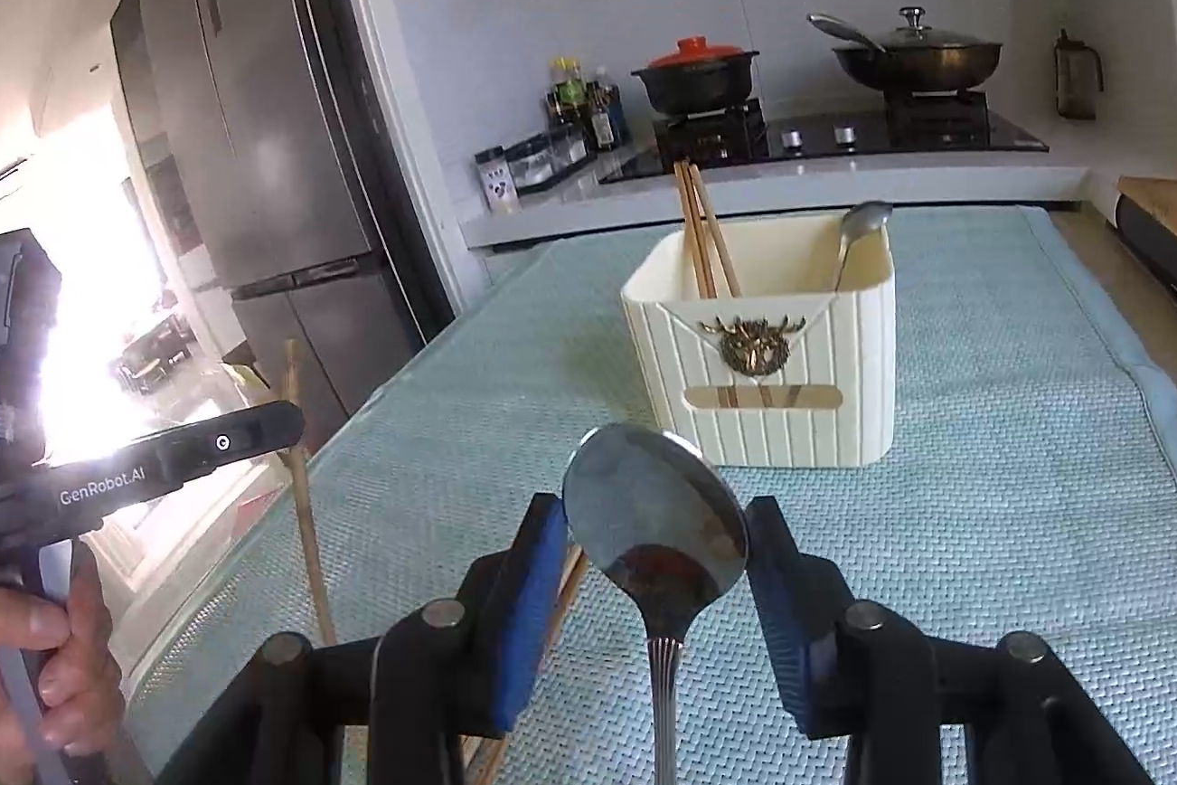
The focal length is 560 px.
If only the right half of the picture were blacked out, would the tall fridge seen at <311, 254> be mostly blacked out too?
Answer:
no
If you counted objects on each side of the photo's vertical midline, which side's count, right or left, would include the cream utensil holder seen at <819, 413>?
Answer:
right
